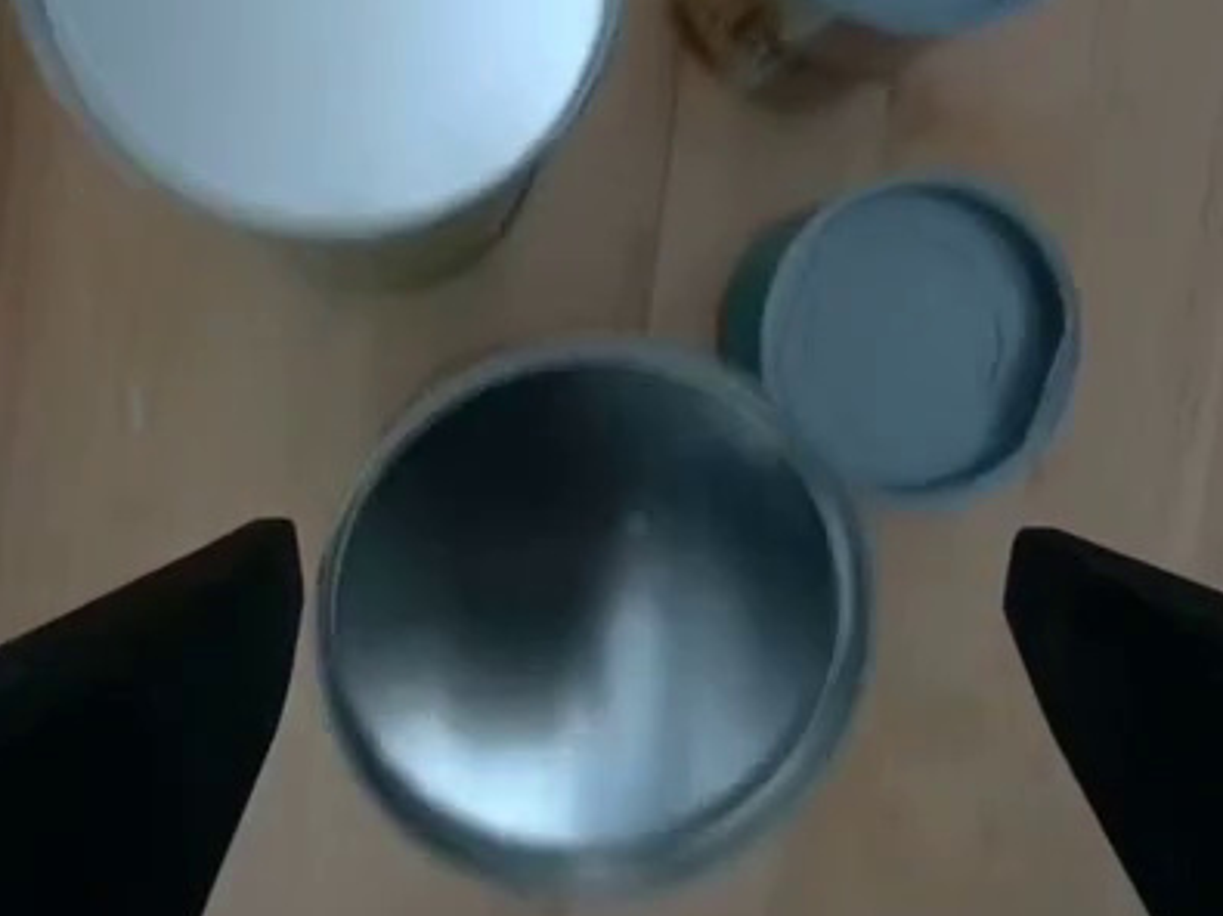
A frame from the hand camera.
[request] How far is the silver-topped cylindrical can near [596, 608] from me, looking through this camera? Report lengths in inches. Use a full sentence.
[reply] The camera is separated from the silver-topped cylindrical can near [596, 608] by 4.8 in.
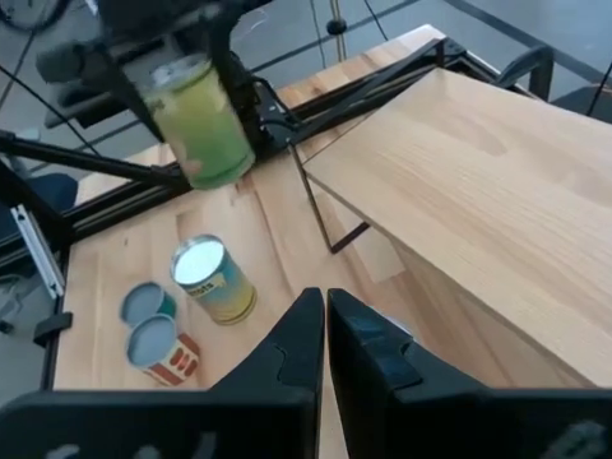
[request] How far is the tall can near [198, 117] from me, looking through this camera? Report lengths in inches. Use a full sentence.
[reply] The camera is separated from the tall can near [198, 117] by 13.0 in.
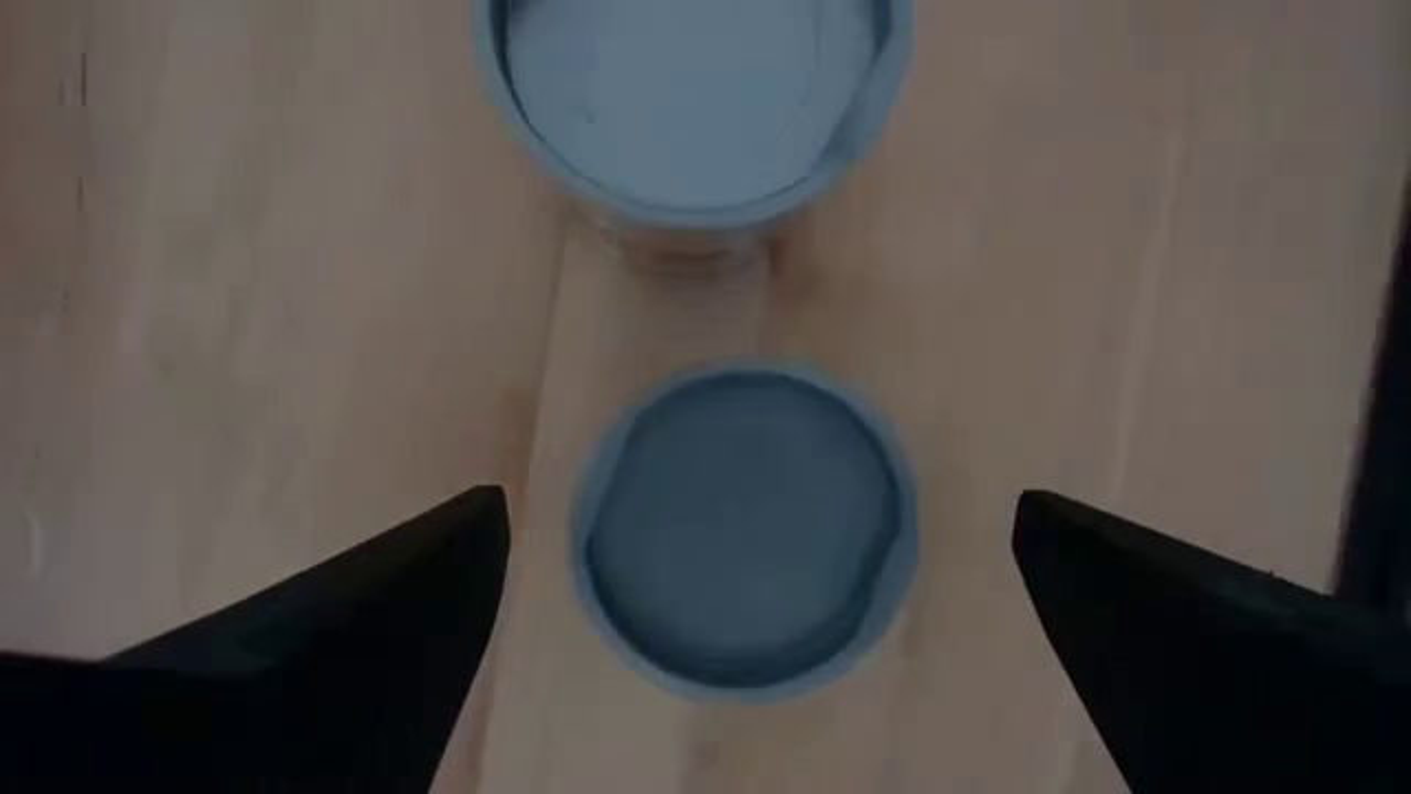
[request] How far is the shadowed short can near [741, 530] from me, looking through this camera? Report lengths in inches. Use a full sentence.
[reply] The camera is separated from the shadowed short can near [741, 530] by 5.7 in.
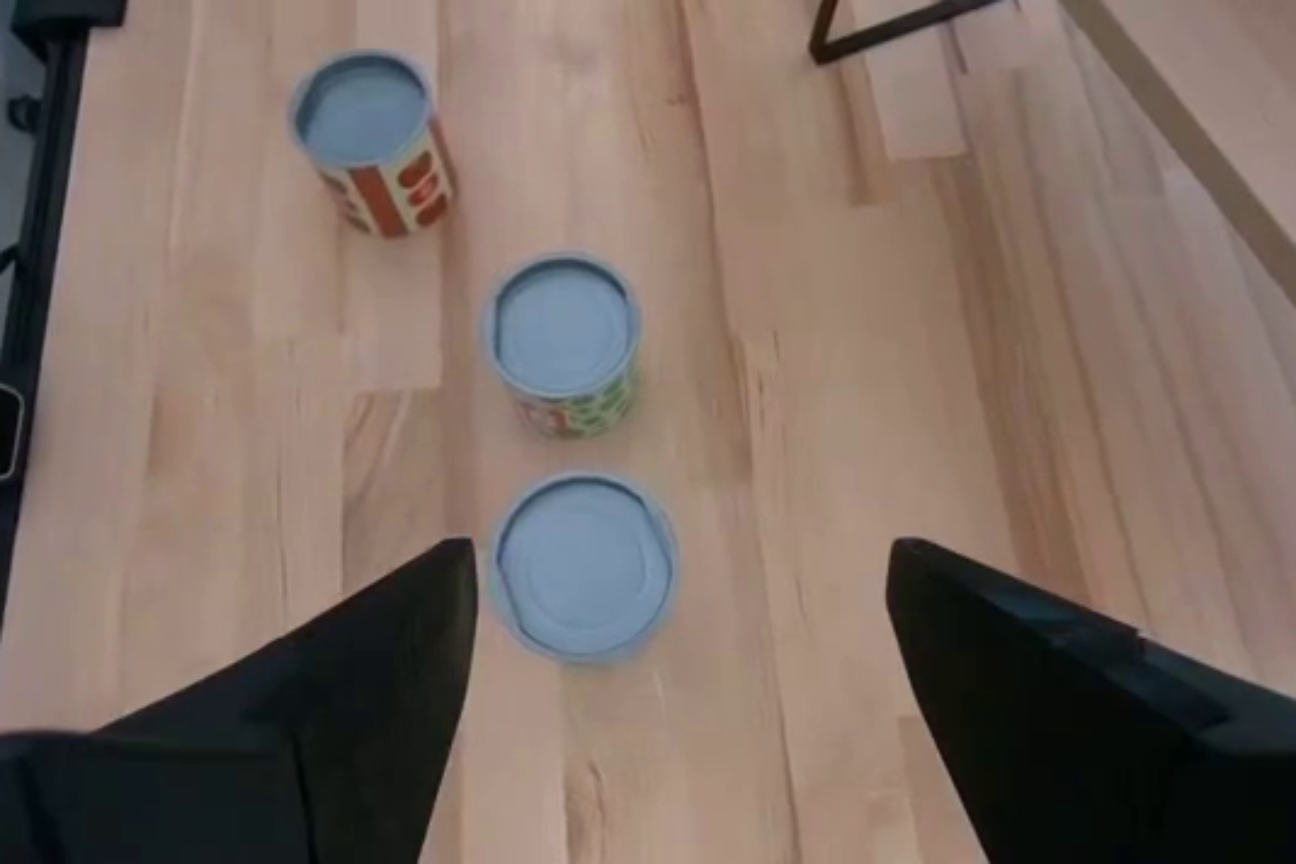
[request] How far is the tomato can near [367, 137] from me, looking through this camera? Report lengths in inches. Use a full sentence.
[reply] The camera is separated from the tomato can near [367, 137] by 13.9 in.
